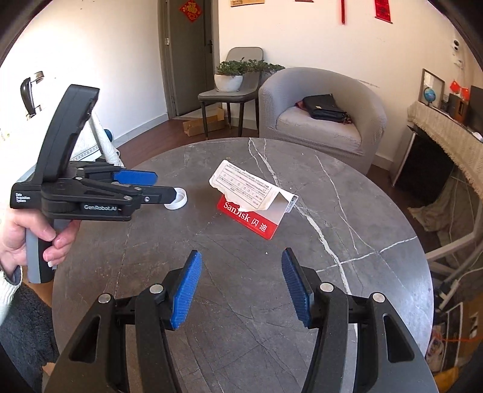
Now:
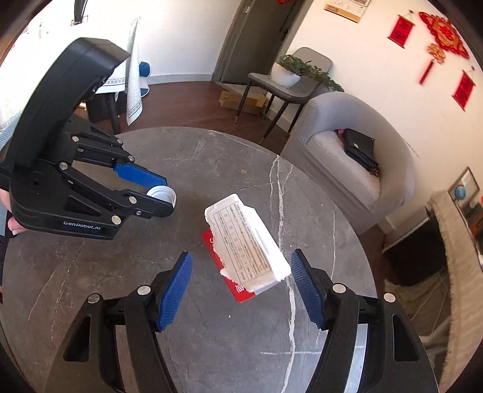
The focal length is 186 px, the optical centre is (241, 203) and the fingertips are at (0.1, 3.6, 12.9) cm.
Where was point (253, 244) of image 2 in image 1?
[251, 179]
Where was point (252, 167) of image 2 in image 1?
[233, 153]
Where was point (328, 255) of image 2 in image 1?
[326, 184]
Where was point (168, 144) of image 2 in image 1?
[161, 167]
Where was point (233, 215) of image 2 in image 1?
[229, 171]
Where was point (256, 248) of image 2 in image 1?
[255, 180]
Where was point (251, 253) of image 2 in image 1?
[254, 185]
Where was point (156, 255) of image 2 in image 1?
[187, 235]
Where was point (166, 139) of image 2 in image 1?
[158, 164]
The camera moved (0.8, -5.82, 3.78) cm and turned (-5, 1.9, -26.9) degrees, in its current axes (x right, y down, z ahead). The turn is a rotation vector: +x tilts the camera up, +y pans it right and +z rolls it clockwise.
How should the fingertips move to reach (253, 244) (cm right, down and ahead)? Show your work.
Same point in image 1: (251, 179)
Lens distortion: small
With the camera's turn undone = (251, 179) rotated by (5, -1.9, 26.9) degrees = (259, 169)
Disparity in y = 169 - 244 = -75 px
Pixels from centre = 169 - 203 = -34 px
Depth = (focal length * move down - pixels from centre * move ahead) / disparity = (186 * (-5.82) - (-34) * 3.78) / (-75) = (-1082.52 - (-128.52)) / (-75) = -954 / (-75) = 12.7 cm
Right of the camera = (x - centre x) * depth / focal length = (253 - 241) * 12.7 / 186 = 0.8 cm
Down from the camera = (y - centre y) * depth / focal length = (244 - 203) * 12.7 / 186 = 2.8 cm
From the fingertips = (right, down, depth) - fingertips = (0.8, 2.8, 12.7) - (0.1, 3.6, 12.9) = (0.7, -0.8, -0.2) cm
If I closed now, would that point be between the fingertips? yes
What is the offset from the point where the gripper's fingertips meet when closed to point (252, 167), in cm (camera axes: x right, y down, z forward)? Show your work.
Same point in image 1: (233, 153)
Lens distortion: small
With the camera's turn undone = (233, 153) rotated by (5, -1.9, 26.9) degrees = (255, 136)
Disparity in y = 136 - 167 = -31 px
Pixels from centre = 136 - 203 = -67 px
Depth = (focal length * move down - pixels from centre * move ahead) / disparity = (186 * (-5.82) - (-67) * 3.78) / (-31) = (-1082.52 - (-253.26)) / (-31) = -829.26 / (-31) = 26.8 cm
Right of the camera = (x - centre x) * depth / focal length = (252 - 241) * 26.8 / 186 = 1.6 cm
Down from the camera = (y - centre y) * depth / focal length = (167 - 203) * 26.8 / 186 = -5.2 cm
From the fingertips = (right, down, depth) - fingertips = (1.6, -5.2, 26.8) - (0.1, 3.6, 12.9) = (1.5, -8.8, 13.9) cm
If I closed now, would that point be between the fingertips? no
